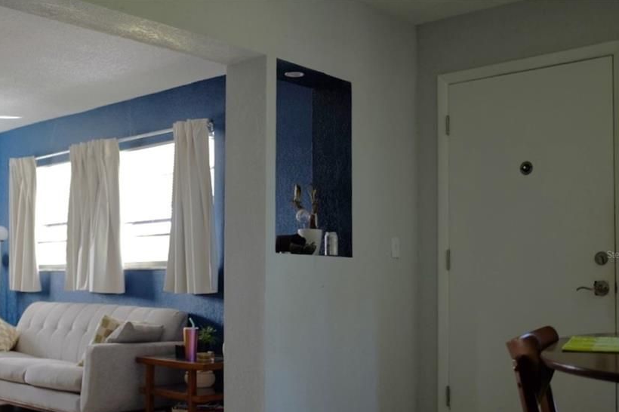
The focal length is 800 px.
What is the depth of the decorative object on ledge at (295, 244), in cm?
409.0
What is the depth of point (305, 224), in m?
4.199
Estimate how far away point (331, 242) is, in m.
4.273
